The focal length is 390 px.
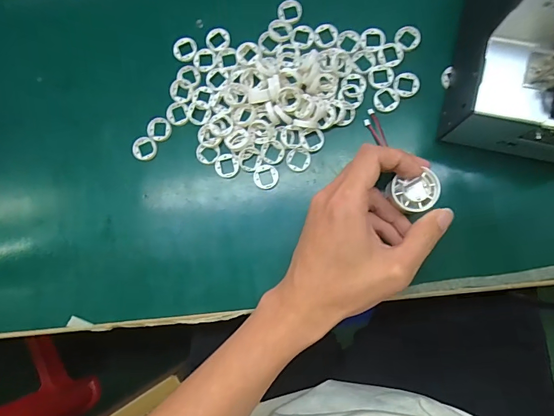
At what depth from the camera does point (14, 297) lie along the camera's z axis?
14.35 inches

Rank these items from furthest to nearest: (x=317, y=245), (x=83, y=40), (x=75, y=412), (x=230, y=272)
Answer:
(x=75, y=412) > (x=83, y=40) > (x=230, y=272) > (x=317, y=245)

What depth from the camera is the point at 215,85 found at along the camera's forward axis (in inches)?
14.59

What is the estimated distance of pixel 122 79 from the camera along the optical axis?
0.390 meters

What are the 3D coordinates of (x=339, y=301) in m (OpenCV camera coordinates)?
(0.046, 0.069, 0.291)

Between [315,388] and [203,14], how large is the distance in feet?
1.305

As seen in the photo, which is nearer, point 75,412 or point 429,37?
point 429,37

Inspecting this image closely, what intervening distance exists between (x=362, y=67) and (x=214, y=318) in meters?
0.267

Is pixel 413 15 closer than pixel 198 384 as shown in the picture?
No

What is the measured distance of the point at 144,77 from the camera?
0.384 m

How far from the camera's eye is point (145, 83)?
0.382 metres

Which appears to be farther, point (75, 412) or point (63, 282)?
point (75, 412)

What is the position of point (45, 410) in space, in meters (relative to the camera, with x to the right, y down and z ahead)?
(-0.529, 0.462, 0.901)

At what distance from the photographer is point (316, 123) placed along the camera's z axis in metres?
0.354

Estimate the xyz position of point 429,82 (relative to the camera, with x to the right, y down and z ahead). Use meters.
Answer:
(0.137, -0.112, 0.354)

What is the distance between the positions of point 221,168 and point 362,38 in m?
0.177

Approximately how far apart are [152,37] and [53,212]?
196mm

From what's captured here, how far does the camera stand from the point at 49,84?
0.393m

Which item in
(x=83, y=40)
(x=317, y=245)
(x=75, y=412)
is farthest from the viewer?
(x=75, y=412)

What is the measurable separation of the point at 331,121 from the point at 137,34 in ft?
0.708

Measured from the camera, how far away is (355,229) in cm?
27.9

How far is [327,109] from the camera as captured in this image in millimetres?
351

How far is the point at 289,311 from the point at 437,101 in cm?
22.7
